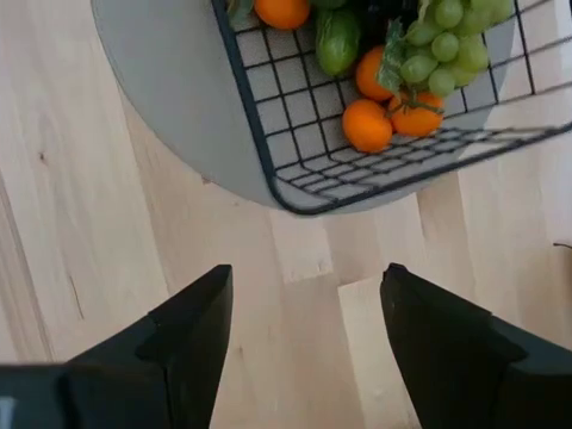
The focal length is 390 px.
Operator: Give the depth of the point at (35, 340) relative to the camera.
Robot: Around 0.289 meters.
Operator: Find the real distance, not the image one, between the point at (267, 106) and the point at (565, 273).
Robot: Around 0.356 meters.
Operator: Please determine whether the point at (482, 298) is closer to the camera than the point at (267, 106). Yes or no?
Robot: No.
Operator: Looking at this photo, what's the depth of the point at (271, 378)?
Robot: Around 0.344 meters.
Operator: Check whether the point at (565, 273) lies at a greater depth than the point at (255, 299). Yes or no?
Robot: Yes.
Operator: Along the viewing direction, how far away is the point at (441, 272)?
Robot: Around 0.375 meters.
